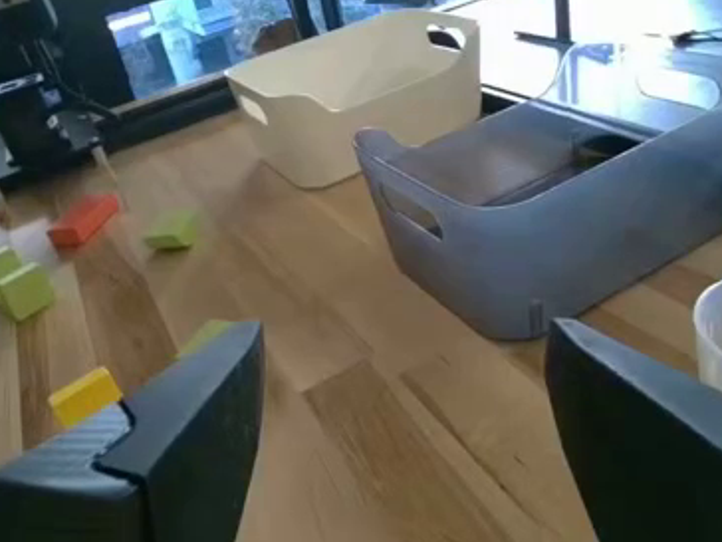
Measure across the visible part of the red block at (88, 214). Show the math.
True size ≈ 6.3 cm
Endpoints: (57, 245), (110, 194)
Size in pixels = √((110 − 57)² + (245 − 194)²) = 74 px
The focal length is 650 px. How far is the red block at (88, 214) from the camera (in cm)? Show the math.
Depth = focal length × true size / size in pixels = 650 × 6.3 / 74 = 55.3 cm
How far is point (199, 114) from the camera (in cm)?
73.7
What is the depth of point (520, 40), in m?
3.49
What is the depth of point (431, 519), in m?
0.25
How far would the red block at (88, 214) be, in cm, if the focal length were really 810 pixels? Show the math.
Depth = focal length × true size / size in pixels = 810 × 6.3 / 74 = 69.0 cm
